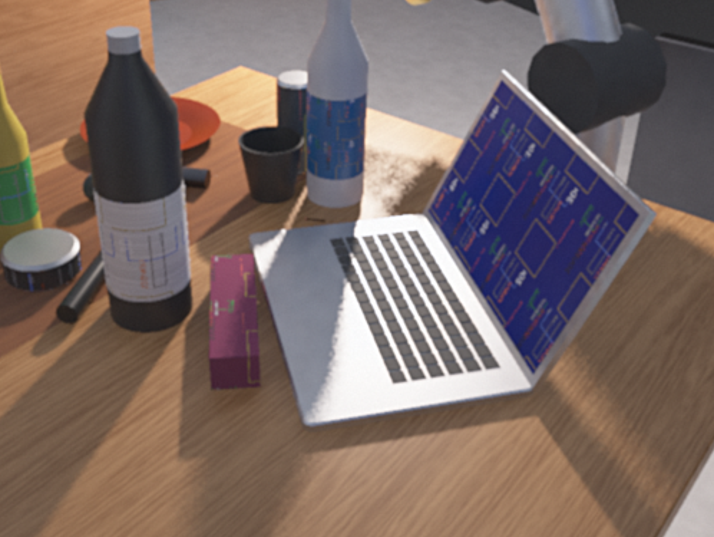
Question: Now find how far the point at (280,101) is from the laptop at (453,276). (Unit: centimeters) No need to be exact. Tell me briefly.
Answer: Just about 35cm.

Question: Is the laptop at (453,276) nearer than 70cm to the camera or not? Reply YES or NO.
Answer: NO.

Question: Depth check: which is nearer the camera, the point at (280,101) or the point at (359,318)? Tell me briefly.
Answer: That's the point at (359,318).

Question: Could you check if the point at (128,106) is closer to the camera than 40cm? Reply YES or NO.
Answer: NO.

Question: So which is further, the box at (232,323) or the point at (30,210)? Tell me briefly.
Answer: It would be the point at (30,210).

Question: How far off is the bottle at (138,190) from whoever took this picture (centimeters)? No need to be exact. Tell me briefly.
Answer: Looks like 86cm.

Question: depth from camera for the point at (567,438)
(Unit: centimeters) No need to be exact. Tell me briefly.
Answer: Somewhere near 85cm.

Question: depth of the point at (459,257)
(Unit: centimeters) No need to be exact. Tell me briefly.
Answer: Looks like 105cm.

